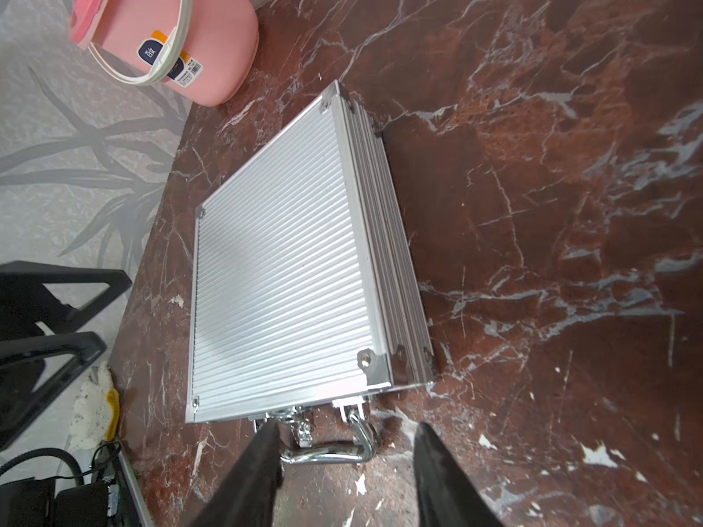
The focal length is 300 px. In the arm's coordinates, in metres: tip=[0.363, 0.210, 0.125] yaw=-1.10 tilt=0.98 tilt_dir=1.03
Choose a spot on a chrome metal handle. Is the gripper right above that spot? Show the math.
Chrome metal handle: at (336, 453)
Where the gripper would land: (462, 404)
Offset right in the picture ≈ -0.095 m
Offset up in the picture ≈ -0.037 m
Picture right, in the arm's axes = (cos(yaw), sin(yaw)) = (cos(-1.10), sin(-1.10)) = (0.454, -0.891)
Picture up, in the arm's axes = (-sin(yaw), cos(yaw)) = (0.891, 0.454)
Move = offset right × picture right + offset up × picture up = -0.095 × (0.454, -0.891) + (-0.037) × (0.891, 0.454) = (-0.076, 0.068) m
New position = tip + move = (0.363, 0.210) + (-0.076, 0.068) = (0.287, 0.278) m
Length of the move = √((-0.076)² + 0.068²) = 0.102 m
Lined up (within 0.02 m)? 0.102 ≥ 0.02, so no
